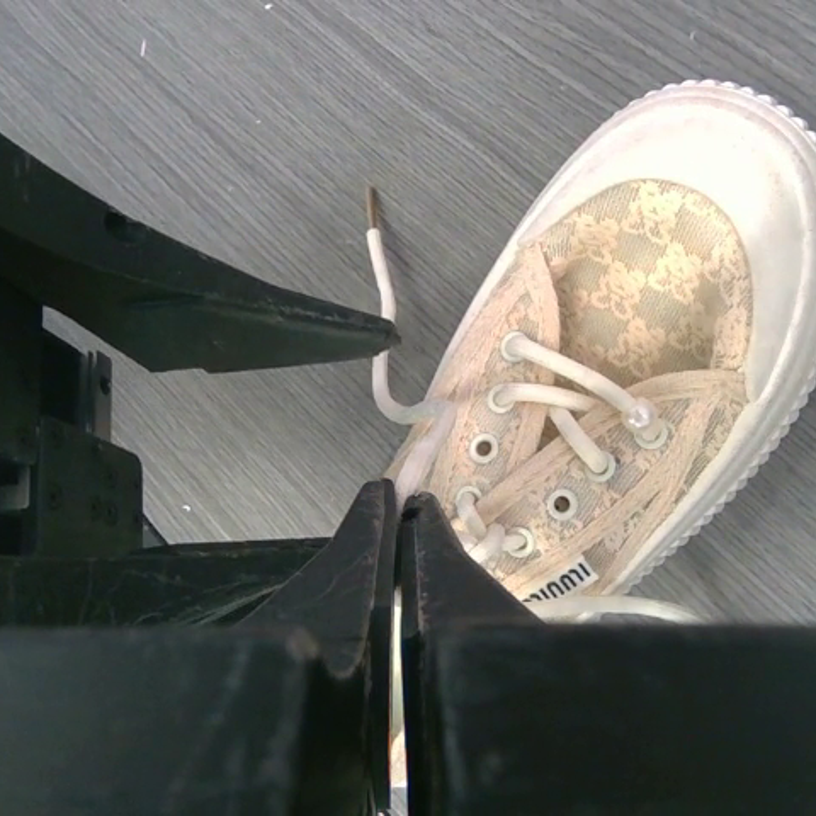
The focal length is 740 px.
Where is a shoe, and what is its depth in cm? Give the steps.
Pixel: (633, 364)
Edges: (519, 228), (761, 461)
Apparent span = √((761 − 519)² + (461 − 228)²) = 336 px
Real span ≈ 9.5 cm
Distance = focal length × real span / apparent span = 740 × 9.5 / 336 = 20.9 cm
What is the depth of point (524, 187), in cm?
25.8
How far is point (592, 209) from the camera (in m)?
0.200
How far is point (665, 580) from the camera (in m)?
0.247
